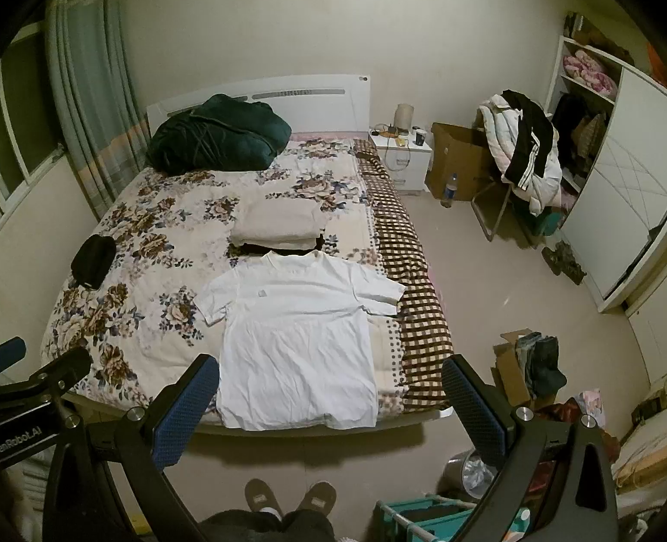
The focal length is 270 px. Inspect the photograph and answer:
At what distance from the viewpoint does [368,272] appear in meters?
0.882

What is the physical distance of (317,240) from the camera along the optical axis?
0.992m

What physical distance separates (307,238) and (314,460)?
0.864m

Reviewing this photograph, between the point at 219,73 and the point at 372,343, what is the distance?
200.6 cm

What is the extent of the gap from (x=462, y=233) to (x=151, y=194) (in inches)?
81.90

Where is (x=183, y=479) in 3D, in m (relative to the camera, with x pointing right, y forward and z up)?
(-0.634, 0.735, -0.877)

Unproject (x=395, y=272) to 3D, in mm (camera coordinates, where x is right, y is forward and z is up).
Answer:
(211, 901, -5)

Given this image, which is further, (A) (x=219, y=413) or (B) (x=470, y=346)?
(B) (x=470, y=346)

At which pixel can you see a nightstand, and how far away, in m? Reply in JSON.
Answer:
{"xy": [402, 155], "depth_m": 1.747}

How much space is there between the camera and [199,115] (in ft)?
4.202

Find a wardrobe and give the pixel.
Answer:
[611, 194]

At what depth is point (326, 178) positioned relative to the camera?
1326 mm

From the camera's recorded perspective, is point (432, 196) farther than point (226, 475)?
Yes

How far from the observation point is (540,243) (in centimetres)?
179.2

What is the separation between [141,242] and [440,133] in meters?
2.104

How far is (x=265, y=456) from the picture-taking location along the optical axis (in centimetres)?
86.2

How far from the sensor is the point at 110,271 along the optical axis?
883mm

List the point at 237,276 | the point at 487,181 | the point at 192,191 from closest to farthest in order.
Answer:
the point at 237,276, the point at 192,191, the point at 487,181

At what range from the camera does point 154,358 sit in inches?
26.67

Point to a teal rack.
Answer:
(422, 522)
